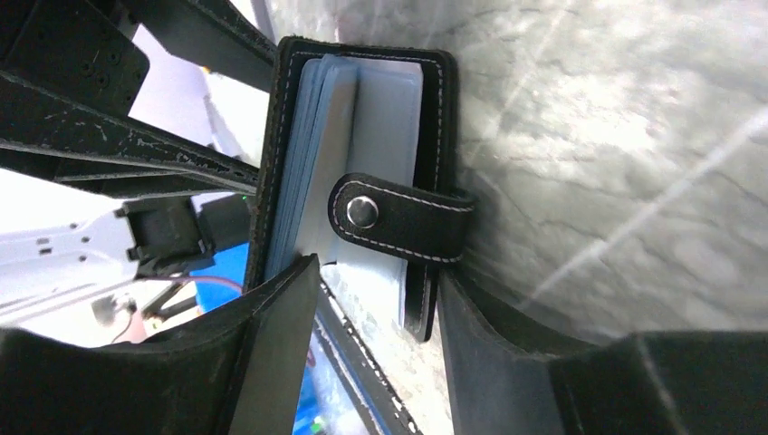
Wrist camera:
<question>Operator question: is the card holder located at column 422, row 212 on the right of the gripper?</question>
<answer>Yep.</answer>
